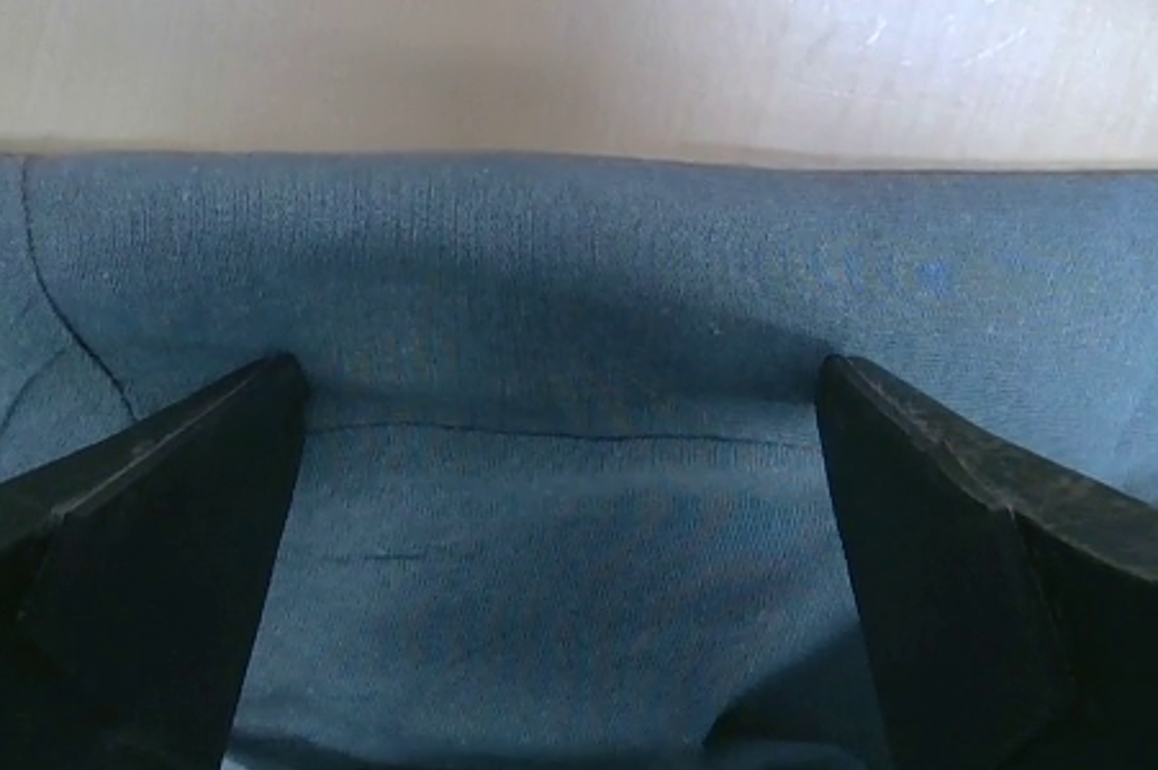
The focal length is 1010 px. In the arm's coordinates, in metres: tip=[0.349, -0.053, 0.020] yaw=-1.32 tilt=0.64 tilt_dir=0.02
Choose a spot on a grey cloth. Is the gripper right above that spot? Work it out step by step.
Grey cloth: pixel (558, 637)
Where the gripper would land: (557, 374)
Error right in the image ≈ 0.000 m
Error up in the image ≈ -0.048 m
Image right, in the arm's axes = (cos(yaw), sin(yaw)) = (cos(-1.32), sin(-1.32)) = (0.248, -0.969)
Image up, in the arm's axes = (-sin(yaw), cos(yaw)) = (0.969, 0.248)
Move = error right × image right + error up × image up = 0.000 × (0.248, -0.969) + (-0.048) × (0.969, 0.248) = (-0.047, -0.012) m
Target = tip + move = (0.349, -0.053) + (-0.047, -0.012) = (0.302, -0.065) m
Length of the move = √((-0.047)² + (-0.012)²) = 0.049 m
Lined up (within 0.02 m)? 0.049 ≥ 0.02, so no
